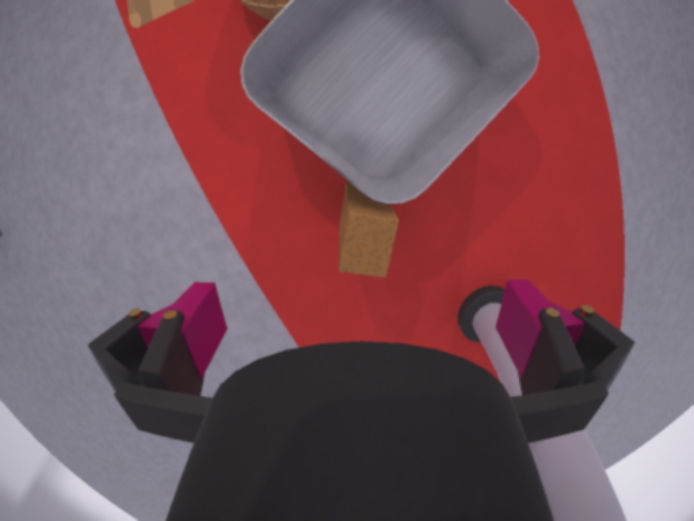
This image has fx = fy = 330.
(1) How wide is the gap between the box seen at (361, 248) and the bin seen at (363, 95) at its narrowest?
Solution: 0.9 centimetres
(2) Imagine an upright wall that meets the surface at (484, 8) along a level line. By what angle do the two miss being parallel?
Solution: 0 degrees
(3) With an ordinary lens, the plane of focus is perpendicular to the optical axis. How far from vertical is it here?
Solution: 66 degrees
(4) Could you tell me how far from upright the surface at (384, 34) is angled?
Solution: 90 degrees
